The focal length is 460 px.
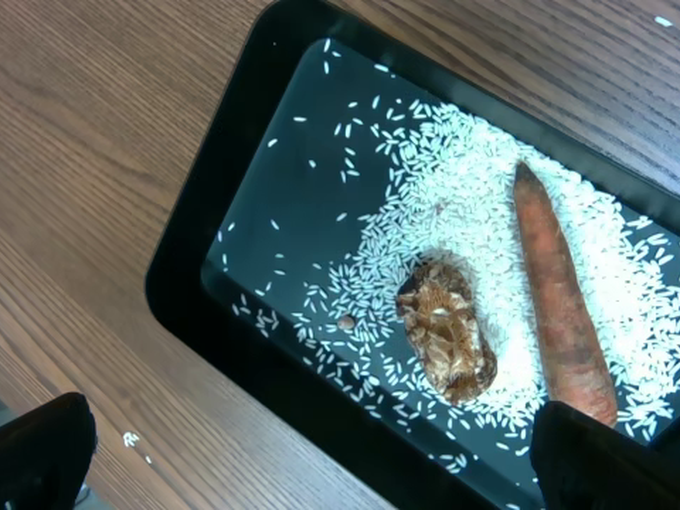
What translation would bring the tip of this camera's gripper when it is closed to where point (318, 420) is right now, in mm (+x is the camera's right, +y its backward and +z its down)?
(-6, -161, 58)

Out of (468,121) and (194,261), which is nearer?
(468,121)

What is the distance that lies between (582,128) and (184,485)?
1.108 feet

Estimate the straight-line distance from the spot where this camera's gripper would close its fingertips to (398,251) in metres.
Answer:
0.156

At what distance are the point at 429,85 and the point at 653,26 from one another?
91 millimetres

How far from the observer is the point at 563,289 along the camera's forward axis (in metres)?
0.203

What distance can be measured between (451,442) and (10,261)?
34.3 centimetres

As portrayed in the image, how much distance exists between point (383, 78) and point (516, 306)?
129 mm

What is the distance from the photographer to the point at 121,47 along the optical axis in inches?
10.80

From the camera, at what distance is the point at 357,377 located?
0.266 metres

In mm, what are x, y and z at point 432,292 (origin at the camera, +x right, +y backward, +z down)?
(45, -227, 18)

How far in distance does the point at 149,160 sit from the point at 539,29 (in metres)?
0.225

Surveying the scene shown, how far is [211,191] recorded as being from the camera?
0.251 m

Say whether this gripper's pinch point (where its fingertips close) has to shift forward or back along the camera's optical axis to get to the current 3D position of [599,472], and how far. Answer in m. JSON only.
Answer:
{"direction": "back", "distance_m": 0.018}

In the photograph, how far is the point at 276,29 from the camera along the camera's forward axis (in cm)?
21.4

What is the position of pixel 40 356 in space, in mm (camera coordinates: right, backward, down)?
(-240, -352, 81)

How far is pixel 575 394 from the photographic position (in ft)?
0.671

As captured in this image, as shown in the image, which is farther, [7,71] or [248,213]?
[7,71]

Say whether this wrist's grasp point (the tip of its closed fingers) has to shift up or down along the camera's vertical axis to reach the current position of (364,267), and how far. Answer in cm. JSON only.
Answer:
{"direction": "up", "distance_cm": 2.7}

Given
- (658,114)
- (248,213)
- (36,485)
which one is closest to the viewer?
(36,485)

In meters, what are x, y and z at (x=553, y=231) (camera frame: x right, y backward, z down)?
(0.092, -0.204, -0.010)

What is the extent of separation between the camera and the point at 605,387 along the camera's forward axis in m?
0.204

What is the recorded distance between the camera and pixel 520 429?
24.2 centimetres

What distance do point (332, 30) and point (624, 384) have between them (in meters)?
0.221

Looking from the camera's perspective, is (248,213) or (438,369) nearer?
(438,369)

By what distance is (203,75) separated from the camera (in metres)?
0.260

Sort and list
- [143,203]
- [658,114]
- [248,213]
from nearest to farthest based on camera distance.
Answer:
[658,114] → [248,213] → [143,203]
